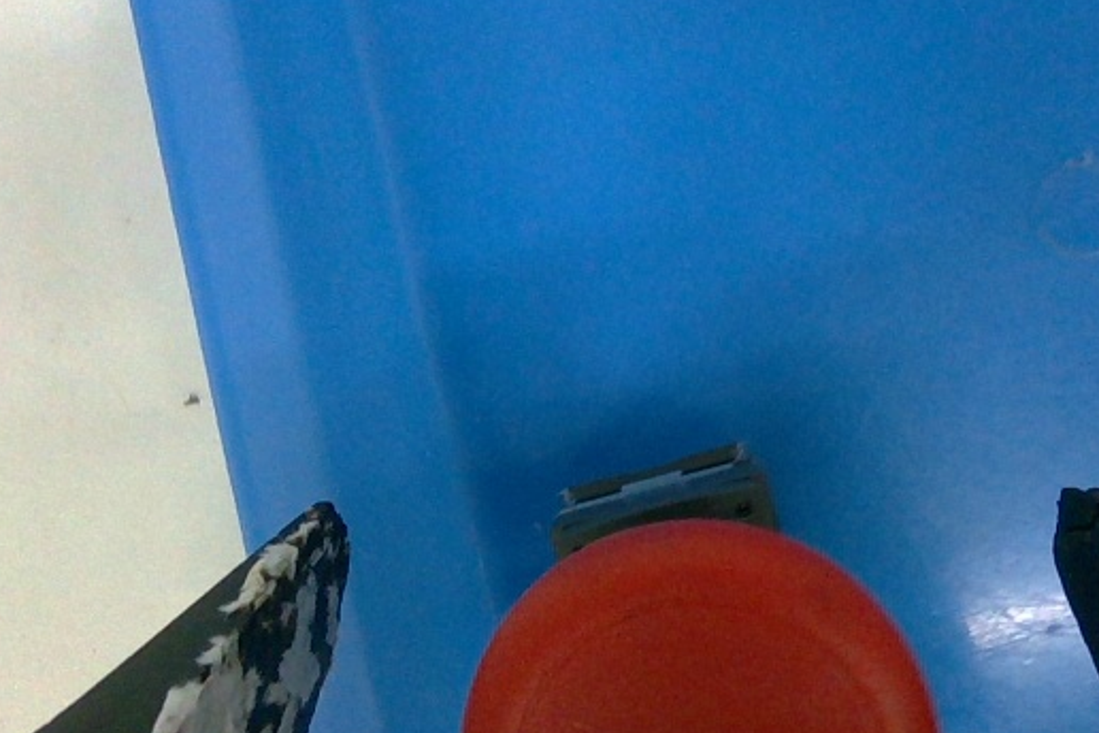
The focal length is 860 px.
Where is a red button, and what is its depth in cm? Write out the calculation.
Position in the image: (703, 680)
Edge pixels: (478, 673), (921, 673)
Apparent size = 921 − 478 = 443 px
Real size ≈ 3.7 cm
Distance = focal length × real size / apparent size = 860 × 3.7 / 443 = 7.2 cm
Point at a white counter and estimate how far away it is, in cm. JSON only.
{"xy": [37, 229], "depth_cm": 15.3}
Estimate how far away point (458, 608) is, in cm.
13.3
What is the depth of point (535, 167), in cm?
14.9
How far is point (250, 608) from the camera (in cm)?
7.8
